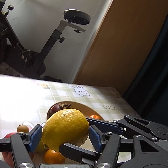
Input: What's the spatial distance between the exercise bike at (x=11, y=43) and the large yellow lemon at (x=65, y=128) (inches)? Answer in JSON.
Output: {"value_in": 42.1}
Input: please estimate depth for the exercise bike at (x=11, y=43)
Answer in inches. Answer in JSON.
Output: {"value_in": 37.4}
Input: Compute the depth of the large yellow lemon at (x=65, y=128) in camera coordinates. Answer in inches. Answer in JSON.
Output: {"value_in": 5.5}
